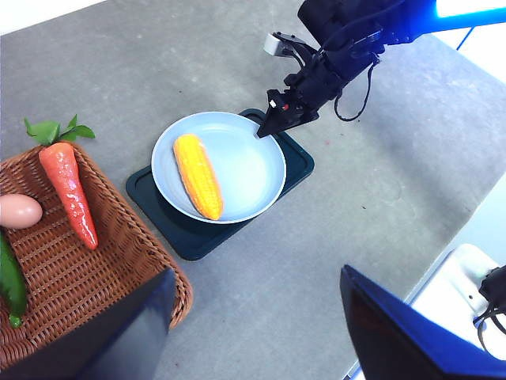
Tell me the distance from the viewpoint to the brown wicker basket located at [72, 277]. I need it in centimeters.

44.4 cm.

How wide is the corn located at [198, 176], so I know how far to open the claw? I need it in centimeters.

4.8 cm.

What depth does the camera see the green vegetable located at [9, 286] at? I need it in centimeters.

40.4 cm.

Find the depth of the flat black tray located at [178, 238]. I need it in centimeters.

50.0 cm.

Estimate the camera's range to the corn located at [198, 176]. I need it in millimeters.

517 mm.

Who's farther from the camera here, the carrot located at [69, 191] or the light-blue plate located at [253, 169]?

The light-blue plate.

